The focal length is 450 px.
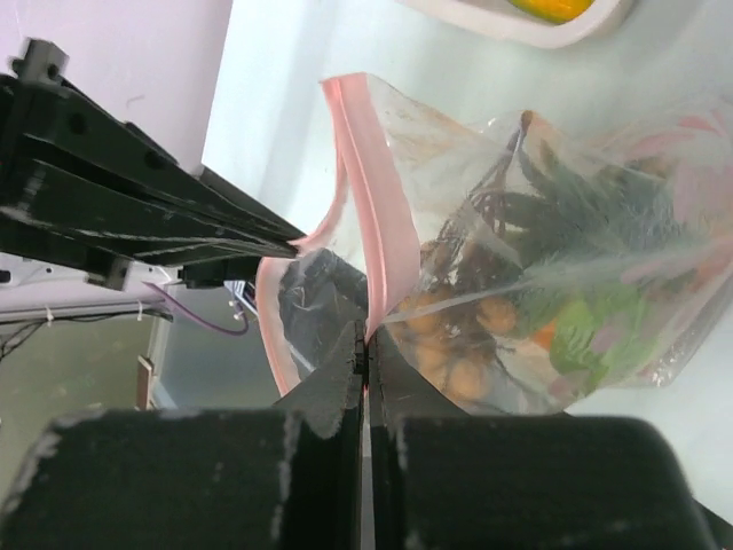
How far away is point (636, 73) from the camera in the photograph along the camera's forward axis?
358 mm

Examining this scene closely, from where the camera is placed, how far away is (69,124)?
6.51 inches

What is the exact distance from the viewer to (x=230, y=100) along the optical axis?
78.5 cm

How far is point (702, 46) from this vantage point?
32.8cm

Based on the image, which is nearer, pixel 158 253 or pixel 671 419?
pixel 158 253

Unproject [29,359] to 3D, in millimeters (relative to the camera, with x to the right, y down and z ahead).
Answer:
(-1016, 241, 1313)

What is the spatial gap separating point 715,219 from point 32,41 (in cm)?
40.4

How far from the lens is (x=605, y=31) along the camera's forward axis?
0.36 metres

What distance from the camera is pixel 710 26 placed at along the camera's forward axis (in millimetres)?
325

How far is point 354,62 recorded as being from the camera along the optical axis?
57.5cm

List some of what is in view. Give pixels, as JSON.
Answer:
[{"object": "zipper", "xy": [372, 195]}, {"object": "bag", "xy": [538, 287]}]

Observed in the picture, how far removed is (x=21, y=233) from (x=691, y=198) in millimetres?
408

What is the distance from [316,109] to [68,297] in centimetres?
62.4

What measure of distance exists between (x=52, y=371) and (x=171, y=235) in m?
1.51

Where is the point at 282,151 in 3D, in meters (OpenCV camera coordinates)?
(-0.137, -0.194, 0.686)

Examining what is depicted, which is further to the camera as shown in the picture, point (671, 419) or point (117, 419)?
point (671, 419)

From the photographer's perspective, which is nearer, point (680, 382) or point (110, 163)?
point (110, 163)

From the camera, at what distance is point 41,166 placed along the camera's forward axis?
0.530 feet
